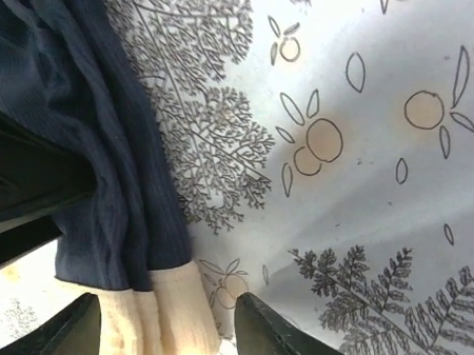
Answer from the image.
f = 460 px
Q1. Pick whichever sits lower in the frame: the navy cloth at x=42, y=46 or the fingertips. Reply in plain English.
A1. The fingertips are lower in the frame.

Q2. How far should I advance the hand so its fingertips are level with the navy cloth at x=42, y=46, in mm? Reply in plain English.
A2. Along where the gripper points, the separation between its tips and the navy cloth is 67mm.

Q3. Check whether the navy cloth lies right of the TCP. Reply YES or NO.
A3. NO

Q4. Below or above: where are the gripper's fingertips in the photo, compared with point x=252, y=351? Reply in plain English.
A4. The gripper's fingertips appear above point x=252, y=351 in the photo.

